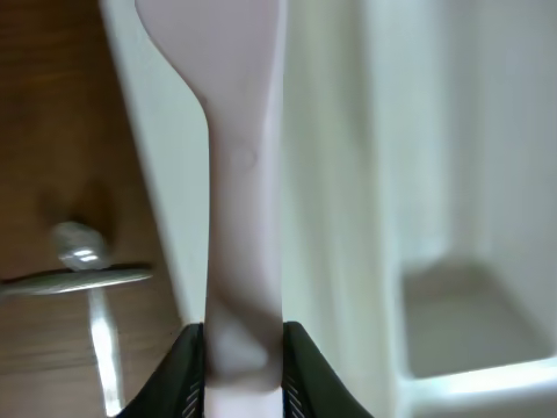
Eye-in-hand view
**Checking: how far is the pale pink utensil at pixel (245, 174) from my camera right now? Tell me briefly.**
Estimated at 8 centimetres.

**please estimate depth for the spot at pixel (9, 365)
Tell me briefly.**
Somewhere near 22 centimetres.

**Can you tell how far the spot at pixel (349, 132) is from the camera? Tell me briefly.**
Approximately 20 centimetres.

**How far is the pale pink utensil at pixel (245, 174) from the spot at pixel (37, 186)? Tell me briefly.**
Estimated: 17 centimetres.

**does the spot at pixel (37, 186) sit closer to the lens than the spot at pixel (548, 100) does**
No.

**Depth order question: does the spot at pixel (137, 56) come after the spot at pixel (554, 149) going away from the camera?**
No.

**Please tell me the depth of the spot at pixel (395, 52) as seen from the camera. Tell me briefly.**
Roughly 19 centimetres.

